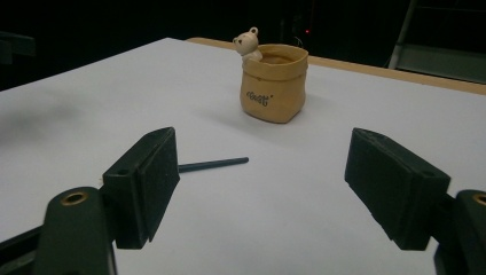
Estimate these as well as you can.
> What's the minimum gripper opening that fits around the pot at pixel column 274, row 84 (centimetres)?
7.6 centimetres
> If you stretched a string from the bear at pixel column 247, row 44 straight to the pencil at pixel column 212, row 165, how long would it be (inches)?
5.5 inches
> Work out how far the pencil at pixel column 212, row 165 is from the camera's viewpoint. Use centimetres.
25.7 centimetres
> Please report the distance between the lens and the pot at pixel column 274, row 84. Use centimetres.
28.1 centimetres
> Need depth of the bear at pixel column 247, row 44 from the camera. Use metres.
0.279 metres
